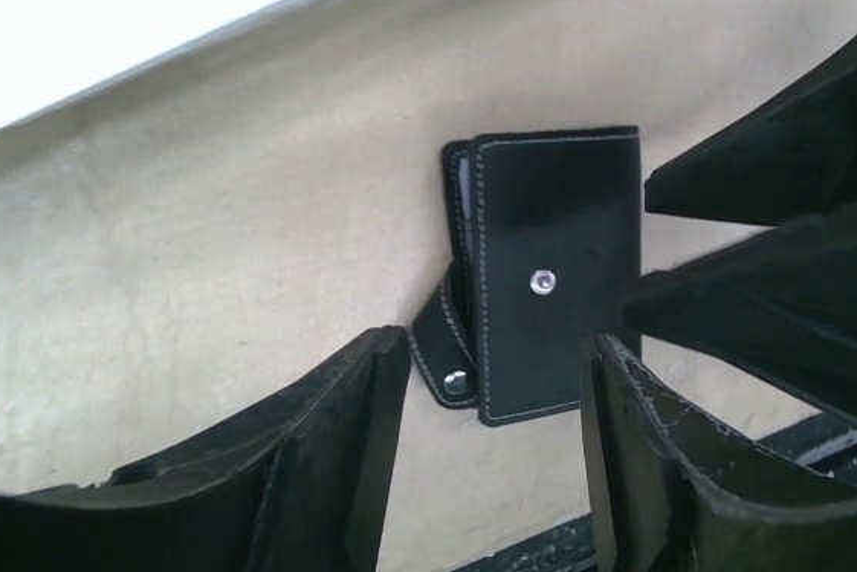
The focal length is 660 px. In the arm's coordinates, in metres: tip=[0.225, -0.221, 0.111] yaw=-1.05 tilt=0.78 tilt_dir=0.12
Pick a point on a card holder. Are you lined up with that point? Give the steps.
Card holder: at (541, 187)
Going straight down, the gripper lands at: (402, 266)
Offset right in the picture ≈ 0.043 m
Offset up in the picture ≈ 0.029 m
Picture right, in the arm's axes = (cos(yaw), sin(yaw)) = (cos(-1.05), sin(-1.05)) = (0.498, -0.867)
Picture up, in the arm's axes = (-sin(yaw), cos(yaw)) = (0.867, 0.498)
Move = offset right × picture right + offset up × picture up = 0.043 × (0.498, -0.867) + 0.029 × (0.867, 0.498) = (0.047, -0.023) m
Goal = tip + move = (0.225, -0.221) + (0.047, -0.023) = (0.272, -0.244) m
Length of the move = √(0.047² + (-0.023)²) = 0.052 m
Lined up (within 0.02 m)? 0.052 ≥ 0.02, so no
